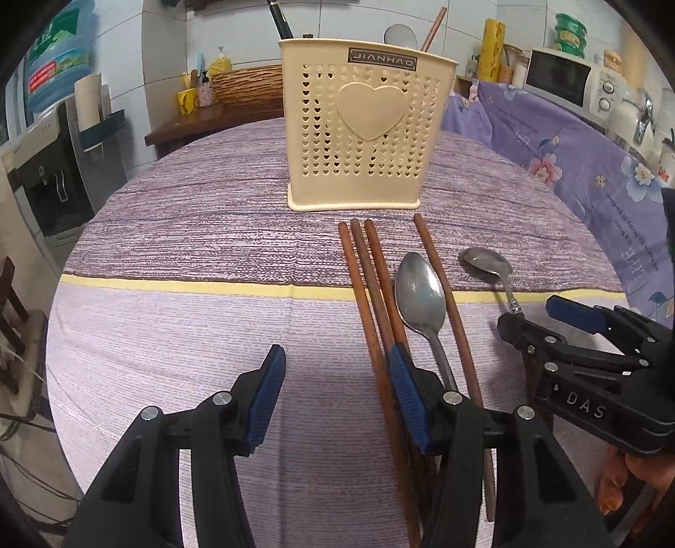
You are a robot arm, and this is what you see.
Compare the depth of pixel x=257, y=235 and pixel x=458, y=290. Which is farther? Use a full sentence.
In terms of distance to the camera, between pixel x=257, y=235 and pixel x=458, y=290 the larger belongs to pixel x=257, y=235.

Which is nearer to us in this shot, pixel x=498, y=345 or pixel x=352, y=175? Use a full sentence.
Comparing pixel x=498, y=345 with pixel x=352, y=175, the nearer to the camera is pixel x=498, y=345.

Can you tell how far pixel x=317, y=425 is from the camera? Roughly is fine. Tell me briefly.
Pixel x=317, y=425 has a depth from the camera of 11 centimeters.

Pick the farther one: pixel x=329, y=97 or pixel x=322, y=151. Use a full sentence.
Of the pair pixel x=329, y=97 and pixel x=322, y=151, the one farther out is pixel x=322, y=151.

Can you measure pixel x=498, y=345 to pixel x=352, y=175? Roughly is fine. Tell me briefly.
Pixel x=498, y=345 and pixel x=352, y=175 are 18 centimeters apart.

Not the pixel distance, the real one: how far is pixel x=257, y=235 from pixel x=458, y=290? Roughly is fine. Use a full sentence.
Measured point to point, pixel x=257, y=235 and pixel x=458, y=290 are 17 centimeters apart.

